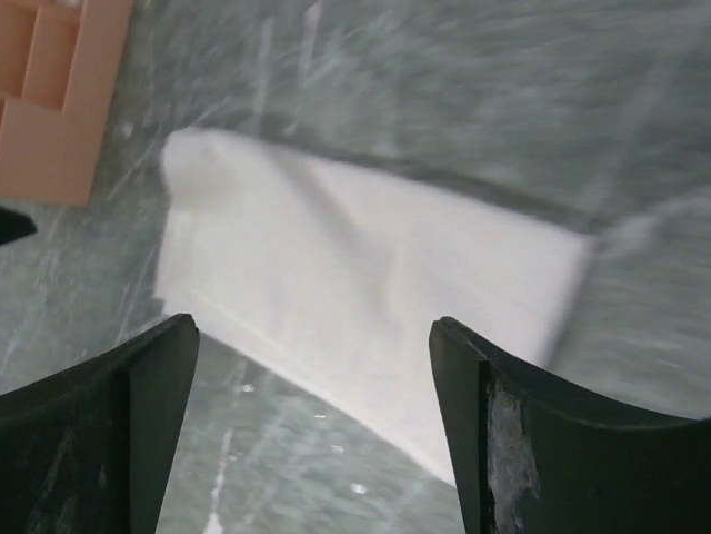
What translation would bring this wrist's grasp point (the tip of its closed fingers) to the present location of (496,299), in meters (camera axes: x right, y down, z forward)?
(0.092, 0.001, 0.128)

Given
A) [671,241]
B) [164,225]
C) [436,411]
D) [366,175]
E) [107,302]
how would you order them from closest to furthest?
[671,241], [436,411], [366,175], [164,225], [107,302]

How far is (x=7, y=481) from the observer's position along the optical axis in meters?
0.060

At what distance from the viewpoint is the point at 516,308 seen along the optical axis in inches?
10.73

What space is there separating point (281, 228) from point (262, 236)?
0.057 ft

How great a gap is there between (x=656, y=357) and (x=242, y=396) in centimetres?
27.9

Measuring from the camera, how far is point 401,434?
31.4 cm

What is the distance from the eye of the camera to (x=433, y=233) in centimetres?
30.4

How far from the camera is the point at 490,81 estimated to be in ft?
0.955

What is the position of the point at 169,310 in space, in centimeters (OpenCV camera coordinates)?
(-16.1, 3.8, 40.9)

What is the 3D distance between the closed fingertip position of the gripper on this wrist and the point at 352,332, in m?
0.175

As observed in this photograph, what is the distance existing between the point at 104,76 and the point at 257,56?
0.545 ft

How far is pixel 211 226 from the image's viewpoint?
1.264 ft

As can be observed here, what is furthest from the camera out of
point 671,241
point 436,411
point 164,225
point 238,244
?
point 164,225

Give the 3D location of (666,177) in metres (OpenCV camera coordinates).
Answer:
(0.160, -0.046, 0.254)

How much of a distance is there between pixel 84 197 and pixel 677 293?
1.571 feet

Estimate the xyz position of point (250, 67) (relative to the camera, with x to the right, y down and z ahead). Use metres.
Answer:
(-0.082, -0.155, 0.369)

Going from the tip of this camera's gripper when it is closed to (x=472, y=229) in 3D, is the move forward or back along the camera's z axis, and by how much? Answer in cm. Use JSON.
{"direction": "forward", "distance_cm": 14.3}

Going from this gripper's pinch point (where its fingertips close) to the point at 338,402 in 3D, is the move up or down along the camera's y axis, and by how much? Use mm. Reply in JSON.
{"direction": "down", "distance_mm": 74}

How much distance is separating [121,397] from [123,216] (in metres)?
0.388

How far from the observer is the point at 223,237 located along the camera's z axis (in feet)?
1.241

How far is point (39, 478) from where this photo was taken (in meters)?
0.067

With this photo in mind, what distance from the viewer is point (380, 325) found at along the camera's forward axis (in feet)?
1.037

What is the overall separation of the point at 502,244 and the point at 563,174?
51 millimetres

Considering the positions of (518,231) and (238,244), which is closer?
(518,231)

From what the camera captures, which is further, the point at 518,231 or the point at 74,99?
the point at 74,99
